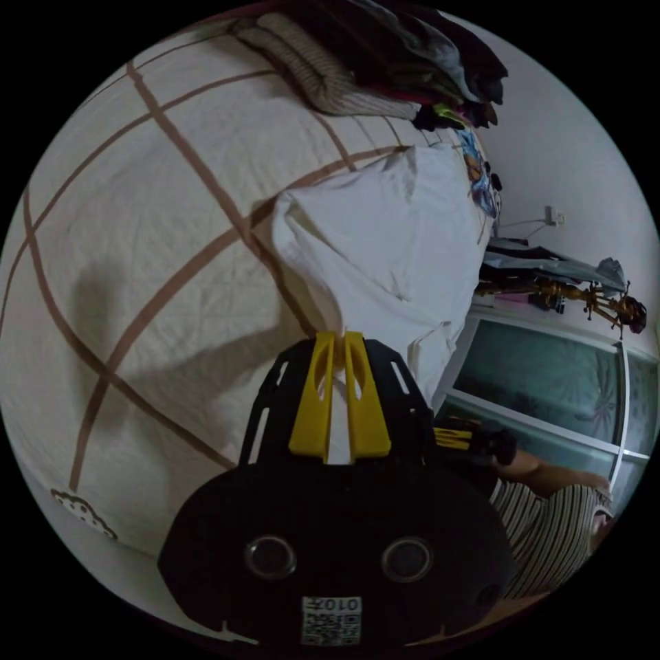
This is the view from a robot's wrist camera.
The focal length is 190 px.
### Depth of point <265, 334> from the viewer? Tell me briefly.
From where the picture was taken, point <265, 334> is about 23.1 cm away.

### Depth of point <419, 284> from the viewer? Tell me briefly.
From where the picture was taken, point <419, 284> is about 41.0 cm away.

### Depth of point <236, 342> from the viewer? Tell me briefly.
From where the picture was taken, point <236, 342> is about 21.1 cm away.

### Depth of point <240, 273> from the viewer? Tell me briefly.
From where the picture was taken, point <240, 273> is about 19.7 cm away.

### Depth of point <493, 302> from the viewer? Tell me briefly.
From where the picture was taken, point <493, 302> is about 169.7 cm away.

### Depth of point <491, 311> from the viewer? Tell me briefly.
From where the picture was taken, point <491, 311> is about 167.5 cm away.

